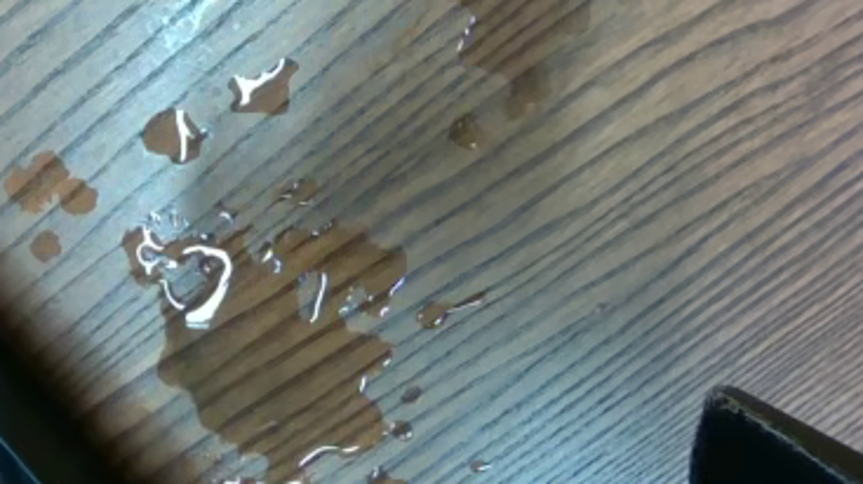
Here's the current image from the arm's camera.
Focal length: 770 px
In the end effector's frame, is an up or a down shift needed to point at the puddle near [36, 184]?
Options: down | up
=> down
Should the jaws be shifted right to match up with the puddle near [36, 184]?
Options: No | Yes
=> No
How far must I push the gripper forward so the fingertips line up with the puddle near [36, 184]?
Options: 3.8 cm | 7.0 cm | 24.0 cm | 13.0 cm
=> 13.0 cm
